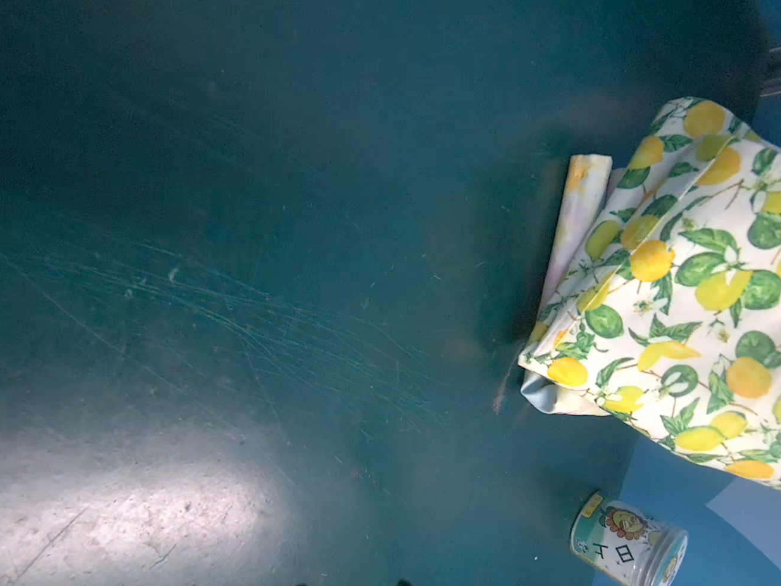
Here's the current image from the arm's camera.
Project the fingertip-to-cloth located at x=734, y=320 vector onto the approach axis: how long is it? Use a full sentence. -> Moving straight along its axis, the tool tip reaches the level of the cloth located at x=734, y=320 after 0.156 m.
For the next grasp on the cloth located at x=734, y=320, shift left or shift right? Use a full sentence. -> From the hand's current position, the cloth located at x=734, y=320 is to the right.
